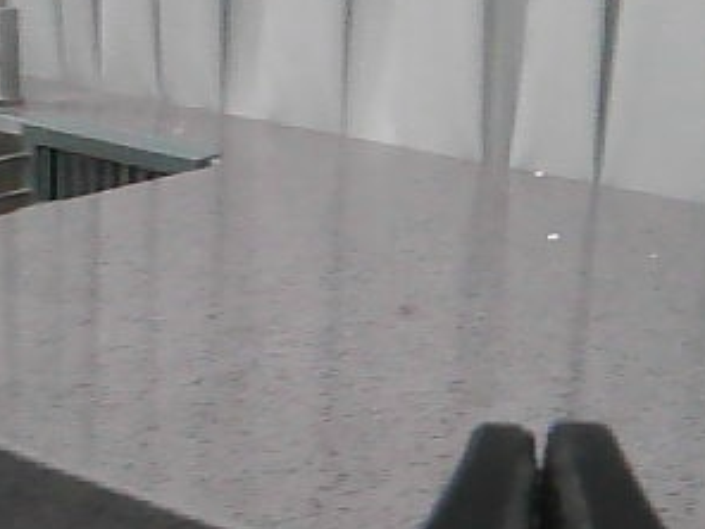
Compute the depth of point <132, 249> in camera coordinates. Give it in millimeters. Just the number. 739
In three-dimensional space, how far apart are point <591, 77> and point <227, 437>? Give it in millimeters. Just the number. 584
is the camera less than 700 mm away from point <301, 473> Yep.
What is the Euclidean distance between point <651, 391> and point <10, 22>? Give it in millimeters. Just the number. 808
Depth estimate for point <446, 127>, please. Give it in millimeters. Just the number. 1062
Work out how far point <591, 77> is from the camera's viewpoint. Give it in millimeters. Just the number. 975
